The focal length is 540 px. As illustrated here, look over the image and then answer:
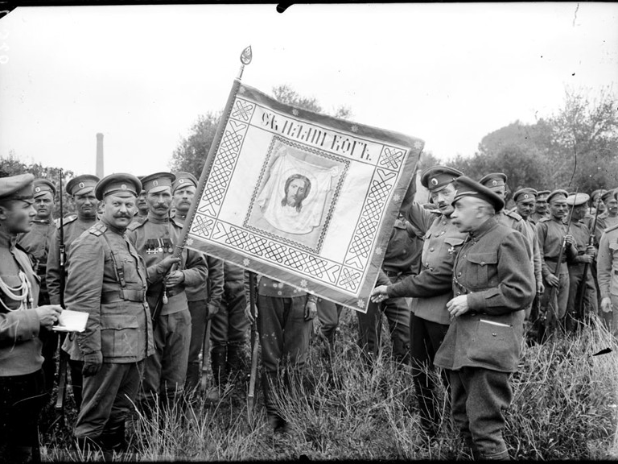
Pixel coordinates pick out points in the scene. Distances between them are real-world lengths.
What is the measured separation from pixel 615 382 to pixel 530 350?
0.80 metres

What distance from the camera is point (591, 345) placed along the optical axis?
235 inches

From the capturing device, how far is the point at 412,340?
5.21 metres

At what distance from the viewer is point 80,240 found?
4.45 metres

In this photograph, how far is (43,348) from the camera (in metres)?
5.39

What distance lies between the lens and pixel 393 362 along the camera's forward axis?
6019 millimetres

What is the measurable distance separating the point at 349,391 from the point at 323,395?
25cm

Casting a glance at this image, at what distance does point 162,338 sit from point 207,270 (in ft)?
2.82

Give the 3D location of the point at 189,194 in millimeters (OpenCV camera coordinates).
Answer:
(-1385, -434, 6245)

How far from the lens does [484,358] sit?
3.90m

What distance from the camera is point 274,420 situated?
207 inches

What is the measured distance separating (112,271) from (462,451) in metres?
3.18

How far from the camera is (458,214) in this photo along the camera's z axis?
4.29 m

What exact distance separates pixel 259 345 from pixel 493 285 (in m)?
2.75

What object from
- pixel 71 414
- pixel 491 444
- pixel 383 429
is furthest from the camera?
pixel 71 414

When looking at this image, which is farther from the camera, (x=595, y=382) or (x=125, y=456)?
(x=595, y=382)

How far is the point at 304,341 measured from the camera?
553cm

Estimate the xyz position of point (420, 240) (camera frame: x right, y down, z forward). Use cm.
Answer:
(147, 11, 711)

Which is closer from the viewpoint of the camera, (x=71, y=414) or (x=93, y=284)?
(x=93, y=284)

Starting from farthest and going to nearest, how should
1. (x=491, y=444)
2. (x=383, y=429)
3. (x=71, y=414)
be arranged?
(x=71, y=414)
(x=383, y=429)
(x=491, y=444)

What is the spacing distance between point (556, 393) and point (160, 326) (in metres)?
3.79

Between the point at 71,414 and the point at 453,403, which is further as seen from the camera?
the point at 71,414

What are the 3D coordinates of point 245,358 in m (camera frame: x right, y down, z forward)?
(-0.81, 1.63, 6.95)
